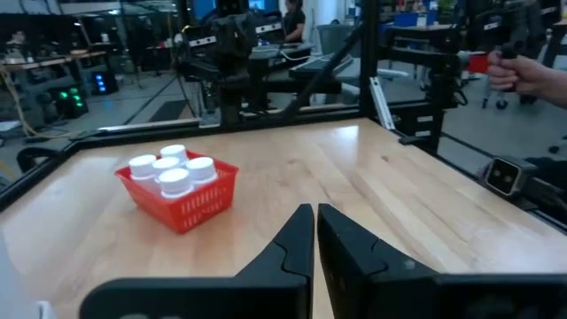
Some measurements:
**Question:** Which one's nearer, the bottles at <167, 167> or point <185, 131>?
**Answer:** The bottles at <167, 167>.

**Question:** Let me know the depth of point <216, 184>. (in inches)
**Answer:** The depth is 15.0in.

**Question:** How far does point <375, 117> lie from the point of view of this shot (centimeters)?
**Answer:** Approximately 76.5cm.

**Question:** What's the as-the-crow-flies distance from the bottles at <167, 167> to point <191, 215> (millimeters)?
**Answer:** I get 81mm.

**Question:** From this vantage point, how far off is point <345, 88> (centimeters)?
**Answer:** The depth is 101.8cm.

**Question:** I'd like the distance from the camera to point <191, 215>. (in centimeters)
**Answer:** Looks like 36.5cm.

